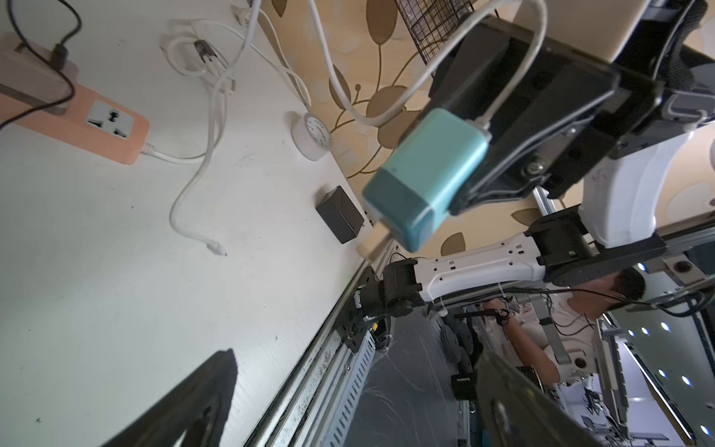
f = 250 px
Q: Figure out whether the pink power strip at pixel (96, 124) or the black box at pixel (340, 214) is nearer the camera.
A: The pink power strip.
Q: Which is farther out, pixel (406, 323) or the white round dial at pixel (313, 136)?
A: Pixel (406, 323).
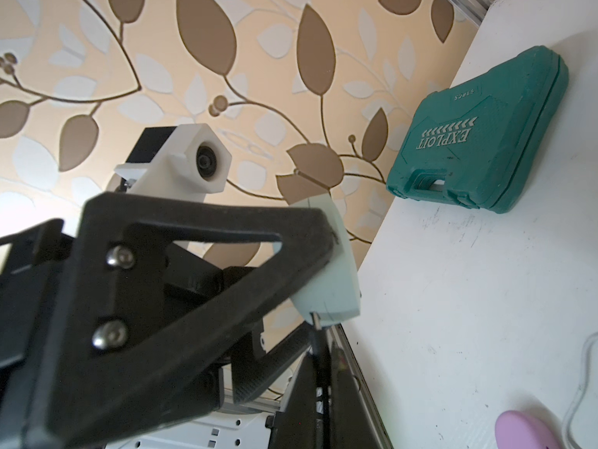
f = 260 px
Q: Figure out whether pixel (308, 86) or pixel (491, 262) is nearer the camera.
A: Pixel (491, 262).
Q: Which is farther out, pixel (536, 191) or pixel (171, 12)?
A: Pixel (171, 12).
